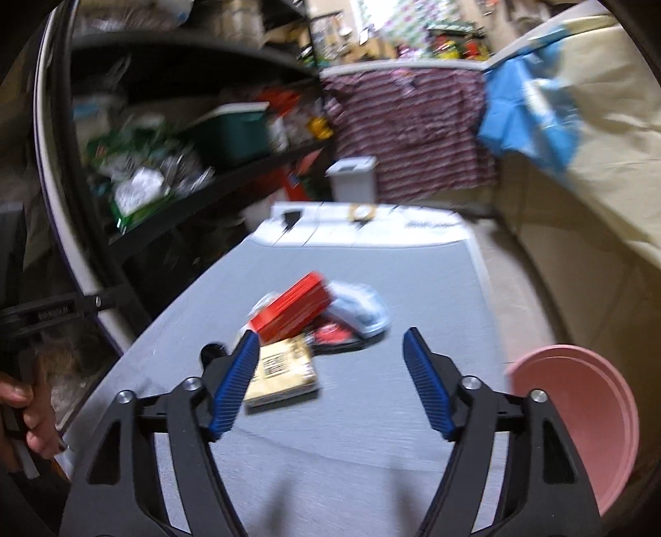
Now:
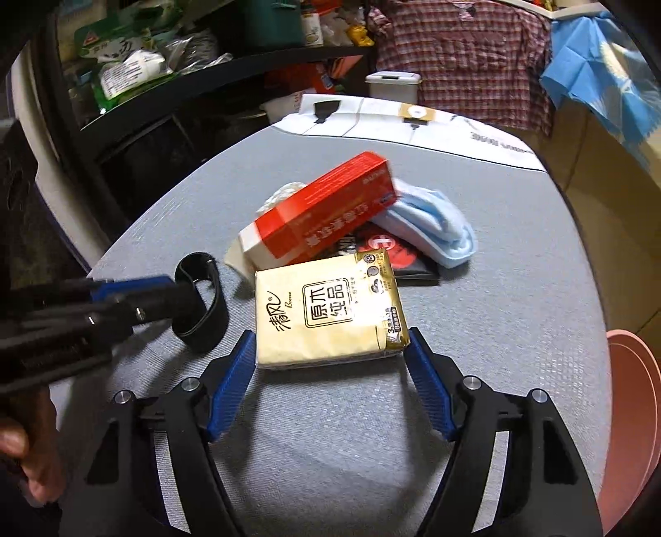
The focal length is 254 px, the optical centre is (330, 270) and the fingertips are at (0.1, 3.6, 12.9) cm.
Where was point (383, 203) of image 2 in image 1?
[325, 303]
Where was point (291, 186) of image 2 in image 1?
[269, 296]
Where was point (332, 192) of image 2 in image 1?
[291, 304]
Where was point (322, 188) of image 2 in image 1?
[286, 300]
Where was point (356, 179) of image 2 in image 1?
[304, 295]
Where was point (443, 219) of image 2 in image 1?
[362, 308]
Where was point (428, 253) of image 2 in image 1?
[356, 330]
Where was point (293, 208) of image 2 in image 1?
[270, 314]
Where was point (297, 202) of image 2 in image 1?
[272, 310]
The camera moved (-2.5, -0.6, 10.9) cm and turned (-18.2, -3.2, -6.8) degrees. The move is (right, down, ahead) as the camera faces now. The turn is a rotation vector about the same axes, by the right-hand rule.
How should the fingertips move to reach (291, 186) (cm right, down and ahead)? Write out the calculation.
Match in image 1: (269, 296)
Lens distortion: too large to triangulate
Depth by eye ≈ 19.4 cm
Right of the camera ≈ -3.1 cm
Down from the camera ≈ -6.7 cm
From the fingertips = (right, down, depth) - fingertips = (-3.1, -6.7, 19.4) - (0.1, 3.6, 12.9) = (-3.2, -10.3, 6.5) cm
Is that point where the fingertips would close? no
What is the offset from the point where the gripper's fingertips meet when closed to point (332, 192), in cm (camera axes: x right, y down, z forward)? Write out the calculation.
Match in image 1: (291, 304)
Lens distortion: small
With the camera's turn undone = (291, 304) rotated by (18.2, 3.2, 6.8) degrees = (306, 219)
Shift in y = 219 - 192 = 27 px
Pixels from centre = 219 - 270 = -51 px
Depth = (focal length × move down - pixels from centre × move ahead) / shift = (254 × (-0.6) - (-51) × 10.9) / 27 = (-152.4 - (-555.9)) / 27 = 403.5 / 27 = 14.9 cm
Right of the camera ≈ 0.1 cm
Down from the camera ≈ -4.8 cm
From the fingertips = (right, down, depth) - fingertips = (0.1, -4.8, 14.9) - (0.1, 3.6, 12.9) = (0.0, -8.4, 2.0) cm
Is that point where the fingertips would close? no
